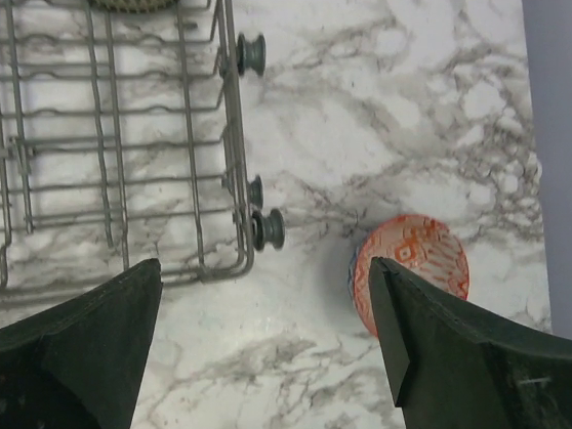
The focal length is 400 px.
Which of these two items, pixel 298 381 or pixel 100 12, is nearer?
pixel 100 12

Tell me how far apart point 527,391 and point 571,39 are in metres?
0.536

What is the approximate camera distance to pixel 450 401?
83 mm

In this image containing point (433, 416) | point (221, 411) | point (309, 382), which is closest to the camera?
point (433, 416)

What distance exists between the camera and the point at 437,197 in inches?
16.71

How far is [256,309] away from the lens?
0.365 meters

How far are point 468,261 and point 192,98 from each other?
1.085 feet

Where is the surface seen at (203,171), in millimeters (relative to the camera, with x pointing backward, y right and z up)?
(-351, -72, 38)

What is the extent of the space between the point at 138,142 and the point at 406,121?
10.32 inches

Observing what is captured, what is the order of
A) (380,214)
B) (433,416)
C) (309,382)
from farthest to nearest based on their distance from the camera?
(380,214), (309,382), (433,416)

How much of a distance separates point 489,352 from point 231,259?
0.304 meters

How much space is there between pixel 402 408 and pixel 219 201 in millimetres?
264

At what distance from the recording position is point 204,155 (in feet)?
1.155

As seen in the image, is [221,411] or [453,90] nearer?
[221,411]

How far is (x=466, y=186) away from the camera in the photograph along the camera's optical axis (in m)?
0.436

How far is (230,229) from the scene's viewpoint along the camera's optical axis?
35.8 cm

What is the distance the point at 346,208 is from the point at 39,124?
27.4 cm

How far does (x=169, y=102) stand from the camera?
34.4 centimetres

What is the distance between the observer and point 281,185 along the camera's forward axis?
14.70 inches

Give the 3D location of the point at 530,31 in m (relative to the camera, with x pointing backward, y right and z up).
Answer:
(-0.479, 0.293, 0.220)

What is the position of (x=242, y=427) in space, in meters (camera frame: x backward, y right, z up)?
(-0.359, -0.039, -0.192)

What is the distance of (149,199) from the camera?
33.8 cm

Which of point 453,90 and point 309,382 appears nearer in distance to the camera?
point 309,382
